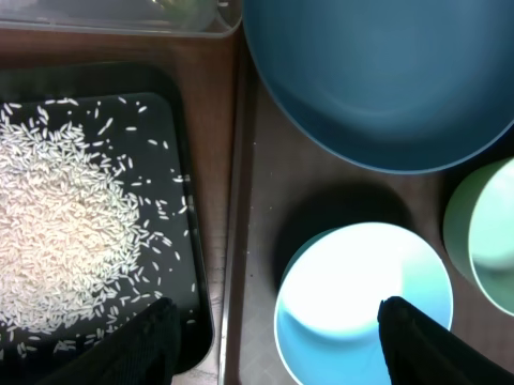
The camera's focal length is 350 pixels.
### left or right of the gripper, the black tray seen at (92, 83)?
left

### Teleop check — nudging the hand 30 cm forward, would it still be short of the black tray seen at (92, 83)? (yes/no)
no

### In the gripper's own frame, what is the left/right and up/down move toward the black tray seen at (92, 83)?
left 11.8 cm and up 3.8 cm

